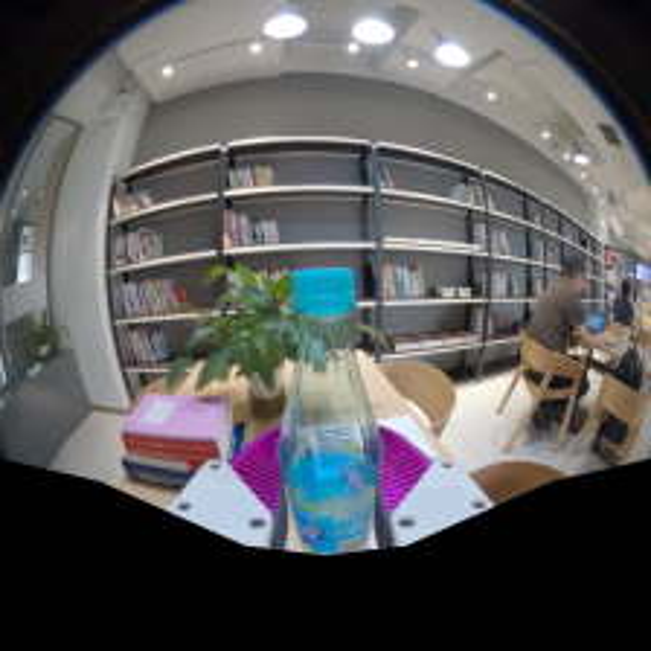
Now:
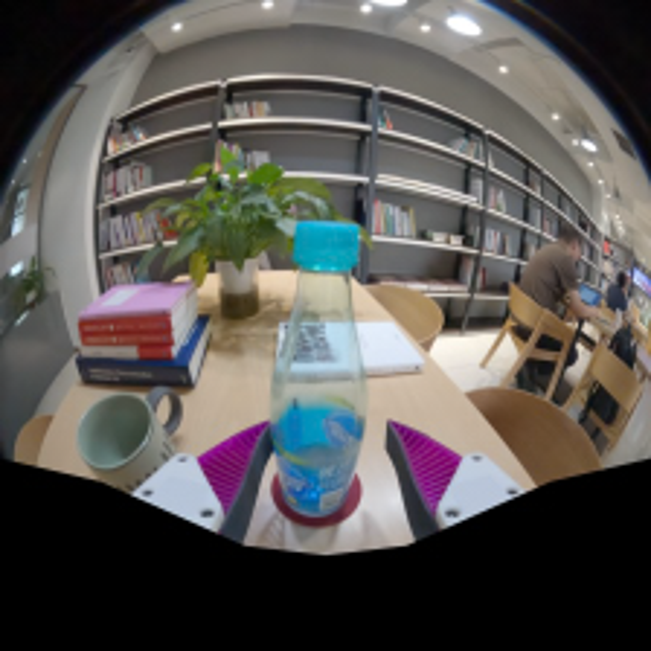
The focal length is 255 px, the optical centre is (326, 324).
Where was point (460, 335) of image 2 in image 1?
[476, 383]
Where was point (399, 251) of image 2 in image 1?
[410, 310]
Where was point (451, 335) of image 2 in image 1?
[468, 384]
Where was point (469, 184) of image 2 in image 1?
[472, 231]
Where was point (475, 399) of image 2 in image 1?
[483, 474]
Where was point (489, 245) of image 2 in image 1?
[497, 290]
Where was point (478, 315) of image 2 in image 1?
[492, 358]
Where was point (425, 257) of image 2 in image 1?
[437, 313]
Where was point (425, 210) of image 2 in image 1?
[432, 266]
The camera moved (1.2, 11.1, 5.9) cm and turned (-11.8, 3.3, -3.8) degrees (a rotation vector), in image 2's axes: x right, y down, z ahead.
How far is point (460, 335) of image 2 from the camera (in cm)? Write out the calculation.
In image 1: (476, 383)
Lens distortion: too large to triangulate
Depth: about 212.9 cm
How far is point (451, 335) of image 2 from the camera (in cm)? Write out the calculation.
In image 1: (468, 384)
Lens distortion: too large to triangulate
Depth: about 213.3 cm
